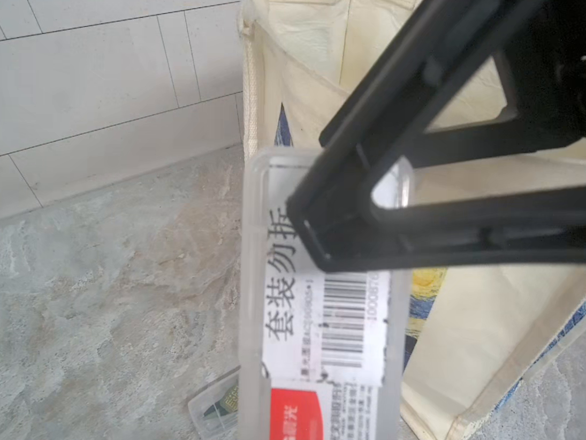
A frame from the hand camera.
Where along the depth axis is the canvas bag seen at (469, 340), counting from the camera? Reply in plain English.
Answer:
The canvas bag seen at (469, 340) is at a depth of 22.6 centimetres.
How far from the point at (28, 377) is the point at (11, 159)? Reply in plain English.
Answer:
The Euclidean distance from the point at (11, 159) to the point at (28, 377) measures 30.1 centimetres.
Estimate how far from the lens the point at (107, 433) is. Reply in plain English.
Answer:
Looking through the camera, the point at (107, 433) is about 33.2 centimetres away.
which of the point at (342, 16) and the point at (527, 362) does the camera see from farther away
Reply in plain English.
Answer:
In terms of distance to the camera, between the point at (342, 16) and the point at (527, 362) the larger belongs to the point at (342, 16).
